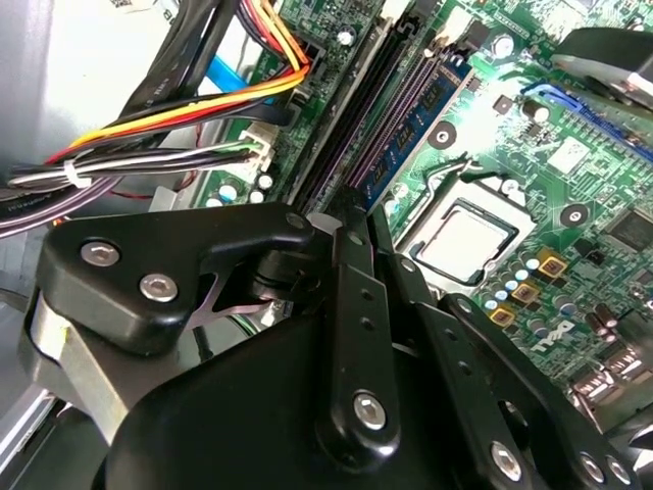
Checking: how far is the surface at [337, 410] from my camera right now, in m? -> 0.063 m from the camera.
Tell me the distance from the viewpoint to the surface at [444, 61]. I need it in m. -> It's 0.149 m away.
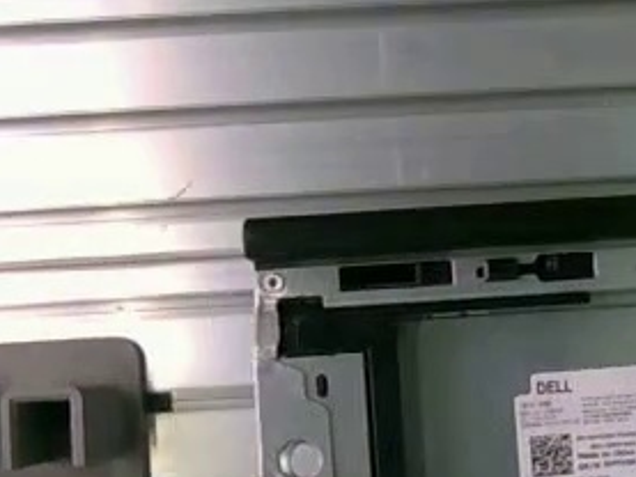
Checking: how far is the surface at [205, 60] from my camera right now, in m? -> 0.402 m from the camera.
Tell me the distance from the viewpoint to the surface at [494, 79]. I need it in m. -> It's 0.388 m away.
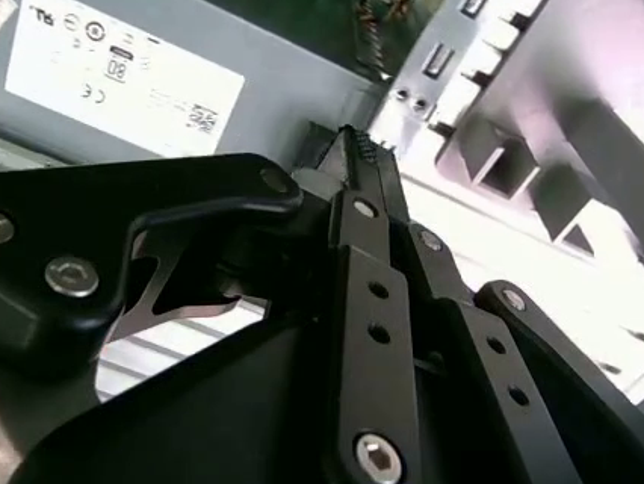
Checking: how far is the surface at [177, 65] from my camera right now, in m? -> 0.205 m from the camera.
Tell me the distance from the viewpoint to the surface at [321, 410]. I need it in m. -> It's 0.072 m away.
